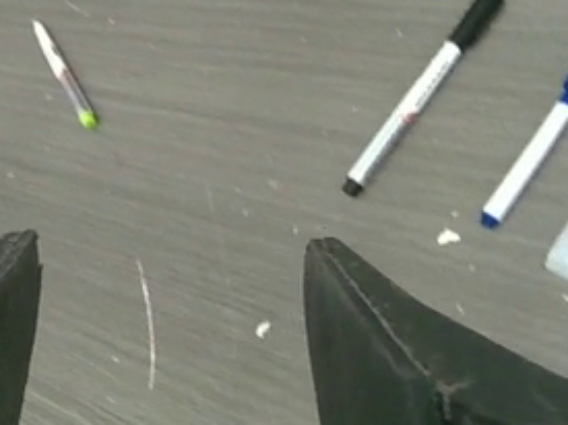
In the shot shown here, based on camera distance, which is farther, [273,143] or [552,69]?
[273,143]

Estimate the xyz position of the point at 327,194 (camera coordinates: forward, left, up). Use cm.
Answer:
(45.4, -2.3, 1.0)

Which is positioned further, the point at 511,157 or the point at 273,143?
the point at 273,143

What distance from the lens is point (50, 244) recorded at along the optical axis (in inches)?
20.57

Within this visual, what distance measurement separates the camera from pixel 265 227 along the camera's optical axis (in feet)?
1.518

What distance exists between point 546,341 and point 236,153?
204 millimetres

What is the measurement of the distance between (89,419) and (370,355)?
0.390 metres

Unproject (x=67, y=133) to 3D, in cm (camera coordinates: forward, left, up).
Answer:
(55.8, 15.3, 5.6)

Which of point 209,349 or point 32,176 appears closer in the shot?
point 209,349

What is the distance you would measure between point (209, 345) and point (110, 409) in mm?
69

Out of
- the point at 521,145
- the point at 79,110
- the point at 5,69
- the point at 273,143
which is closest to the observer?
the point at 521,145

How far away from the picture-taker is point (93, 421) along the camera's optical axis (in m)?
0.457

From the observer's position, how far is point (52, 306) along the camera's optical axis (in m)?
0.501

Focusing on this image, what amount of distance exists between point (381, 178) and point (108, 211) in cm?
17.8

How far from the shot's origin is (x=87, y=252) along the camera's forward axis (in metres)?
0.508

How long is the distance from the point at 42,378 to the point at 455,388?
17.36 inches

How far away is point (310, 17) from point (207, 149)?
106mm

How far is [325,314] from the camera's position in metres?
0.131

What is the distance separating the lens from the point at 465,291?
404 mm

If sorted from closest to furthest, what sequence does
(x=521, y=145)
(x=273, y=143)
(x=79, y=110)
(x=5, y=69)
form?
(x=521, y=145) < (x=273, y=143) < (x=79, y=110) < (x=5, y=69)

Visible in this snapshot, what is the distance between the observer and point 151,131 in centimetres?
52.6

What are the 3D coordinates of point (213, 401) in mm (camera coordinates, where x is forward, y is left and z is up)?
(433, 38, -99)

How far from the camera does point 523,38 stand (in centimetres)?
44.4
